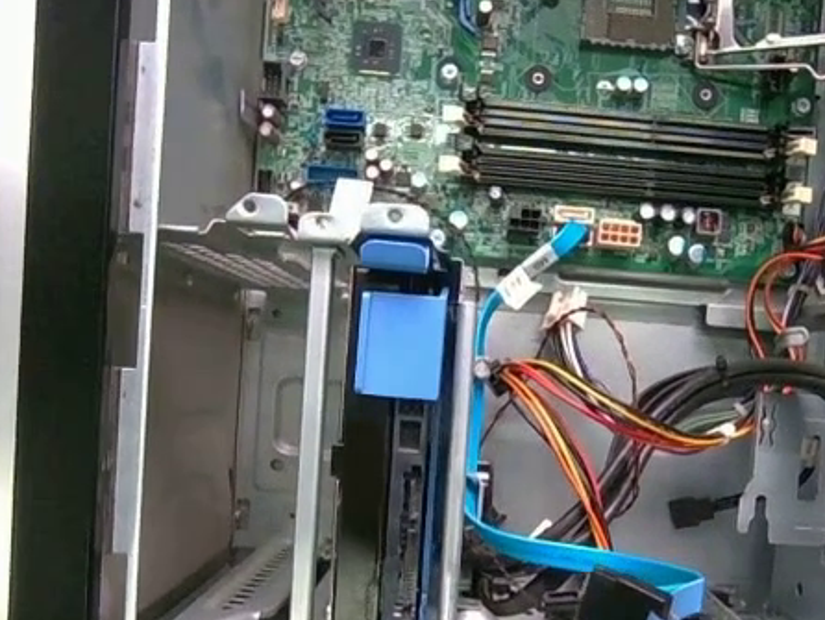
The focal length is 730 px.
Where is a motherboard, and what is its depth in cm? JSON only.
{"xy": [522, 93], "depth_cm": 32.2}
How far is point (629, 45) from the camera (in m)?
0.321
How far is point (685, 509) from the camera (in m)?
0.346
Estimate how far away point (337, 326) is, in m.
0.193
